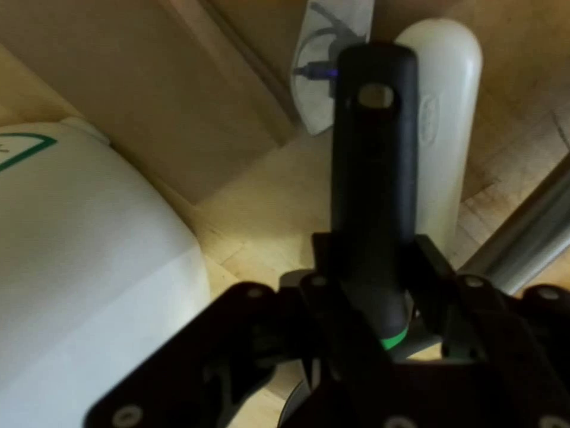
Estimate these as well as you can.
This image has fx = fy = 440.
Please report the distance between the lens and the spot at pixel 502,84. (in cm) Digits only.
14.6
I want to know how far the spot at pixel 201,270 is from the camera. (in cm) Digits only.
22.8
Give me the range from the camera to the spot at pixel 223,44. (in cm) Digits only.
15.3
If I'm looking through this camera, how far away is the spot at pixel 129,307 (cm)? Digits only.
16.7
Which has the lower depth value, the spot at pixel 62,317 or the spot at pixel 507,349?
spot at pixel 507,349
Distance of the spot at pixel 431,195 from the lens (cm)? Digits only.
15.8
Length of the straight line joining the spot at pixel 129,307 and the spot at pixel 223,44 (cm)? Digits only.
10.3
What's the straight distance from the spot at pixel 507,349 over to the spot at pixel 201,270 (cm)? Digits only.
16.5
